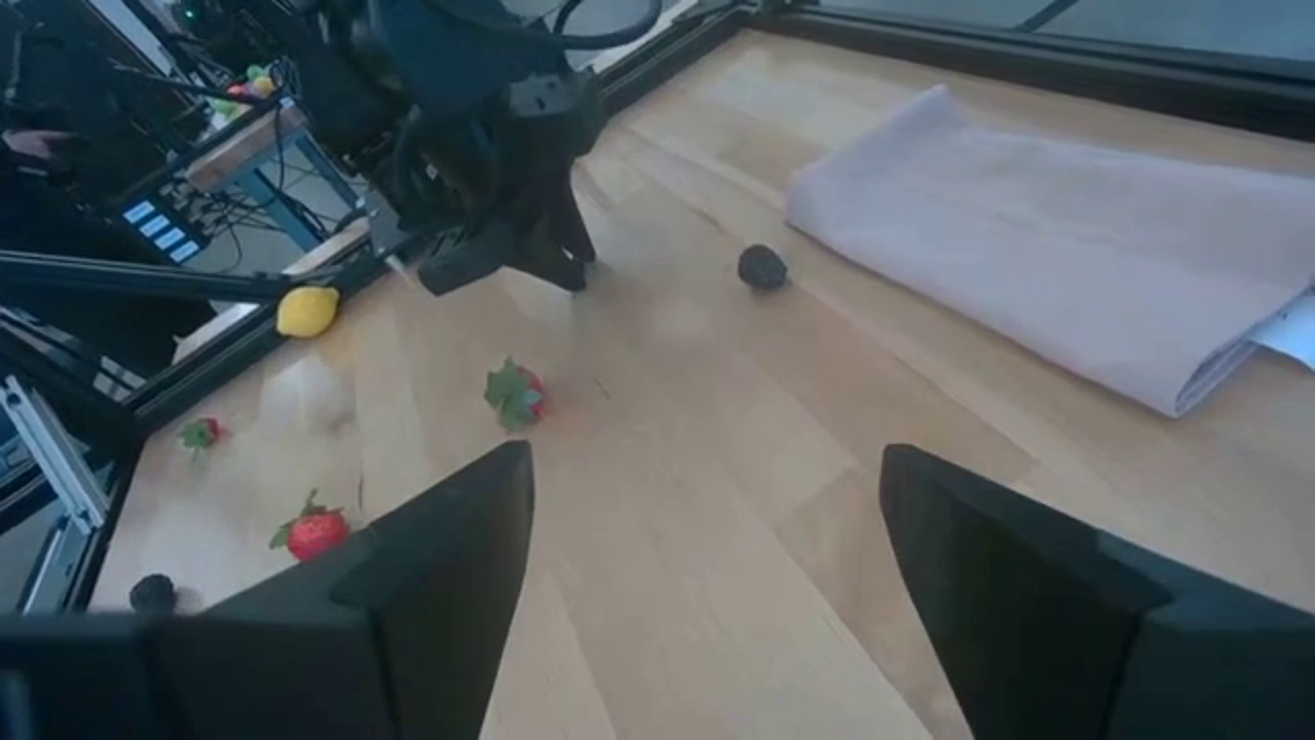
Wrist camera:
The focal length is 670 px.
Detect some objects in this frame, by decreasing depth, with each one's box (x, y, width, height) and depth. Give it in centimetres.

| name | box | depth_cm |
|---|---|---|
| yellow lemon | [275, 286, 64, 53] | 60.7 |
| red strawberry | [485, 358, 62, 74] | 38.8 |
| blackberry | [738, 245, 49, 47] | 37.8 |
| red strawberry | [269, 489, 82, 72] | 37.7 |
| folded white cloth | [787, 86, 528, 331] | 26.9 |

